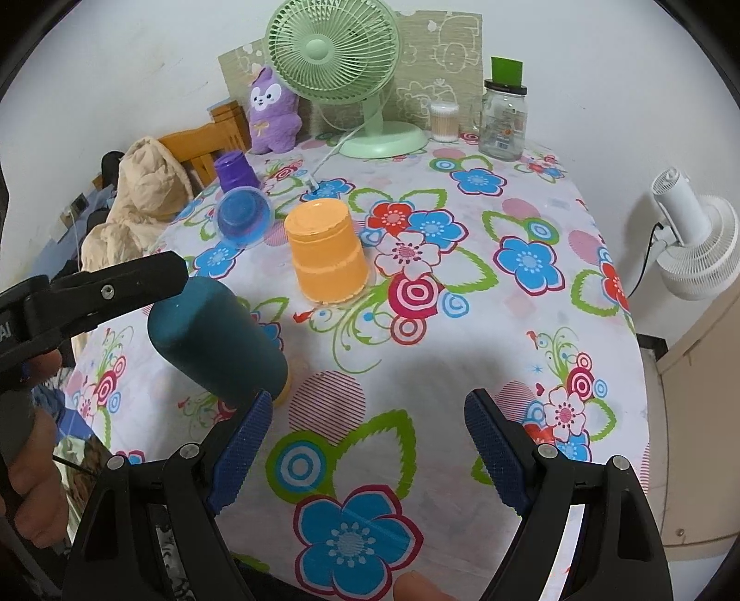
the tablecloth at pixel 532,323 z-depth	8.6 in
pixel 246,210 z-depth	13.4 in
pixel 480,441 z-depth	3.7 in
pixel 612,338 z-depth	7.6 in
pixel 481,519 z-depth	5.5 in
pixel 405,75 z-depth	16.5 in
